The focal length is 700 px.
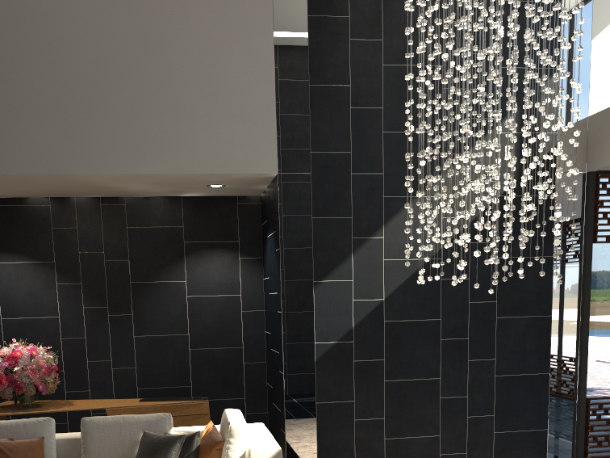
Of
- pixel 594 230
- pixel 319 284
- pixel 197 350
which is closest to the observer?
pixel 319 284

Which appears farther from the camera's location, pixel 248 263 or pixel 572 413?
pixel 248 263

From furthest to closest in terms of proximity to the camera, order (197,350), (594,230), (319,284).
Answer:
(197,350)
(594,230)
(319,284)

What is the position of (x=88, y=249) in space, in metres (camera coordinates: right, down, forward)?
(-2.24, 0.20, 7.35)

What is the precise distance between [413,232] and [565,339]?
1.85 m

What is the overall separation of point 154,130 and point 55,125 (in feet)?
2.66

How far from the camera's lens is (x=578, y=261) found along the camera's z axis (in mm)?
6893

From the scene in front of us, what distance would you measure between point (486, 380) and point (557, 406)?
2.62 feet

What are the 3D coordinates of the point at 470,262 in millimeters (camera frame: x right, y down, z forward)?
(1544, 321, 6700)

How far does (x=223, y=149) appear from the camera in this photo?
6.39 m

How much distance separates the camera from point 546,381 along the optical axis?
6732 mm

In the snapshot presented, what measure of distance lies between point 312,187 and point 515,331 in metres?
2.37

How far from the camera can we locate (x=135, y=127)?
247 inches

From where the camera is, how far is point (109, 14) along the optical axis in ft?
20.8

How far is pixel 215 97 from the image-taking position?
642 cm

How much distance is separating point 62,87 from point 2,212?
176cm

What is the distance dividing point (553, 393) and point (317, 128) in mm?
3372

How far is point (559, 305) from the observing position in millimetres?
6823

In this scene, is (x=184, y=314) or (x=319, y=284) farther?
(x=184, y=314)

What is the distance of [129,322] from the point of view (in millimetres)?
7336

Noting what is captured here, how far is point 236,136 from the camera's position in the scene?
21.1 feet

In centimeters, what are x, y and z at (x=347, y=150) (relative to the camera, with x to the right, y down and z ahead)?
(37, -66, 659)
